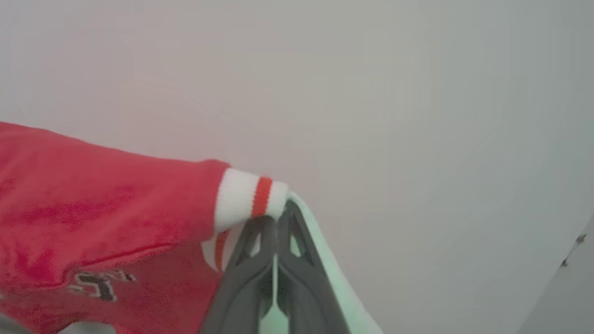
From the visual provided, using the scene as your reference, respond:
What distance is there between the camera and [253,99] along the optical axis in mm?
311

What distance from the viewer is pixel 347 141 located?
301mm

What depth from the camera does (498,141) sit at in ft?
1.075

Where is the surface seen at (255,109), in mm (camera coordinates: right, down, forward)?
(-37, -51, 311)

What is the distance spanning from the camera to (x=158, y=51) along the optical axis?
0.311 metres

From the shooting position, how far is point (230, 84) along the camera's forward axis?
312mm

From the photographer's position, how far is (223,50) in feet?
1.012

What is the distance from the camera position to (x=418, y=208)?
0.328 m

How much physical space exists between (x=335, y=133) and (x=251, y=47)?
0.351ft

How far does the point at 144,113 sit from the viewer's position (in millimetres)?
327

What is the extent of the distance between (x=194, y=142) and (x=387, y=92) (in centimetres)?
18.0

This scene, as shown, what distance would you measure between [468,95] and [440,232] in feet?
0.421

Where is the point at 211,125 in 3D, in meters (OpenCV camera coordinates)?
(-0.078, -0.038, 0.317)

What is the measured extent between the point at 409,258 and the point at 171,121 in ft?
0.877

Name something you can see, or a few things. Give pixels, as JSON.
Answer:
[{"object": "black lettering", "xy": [100, 284]}]
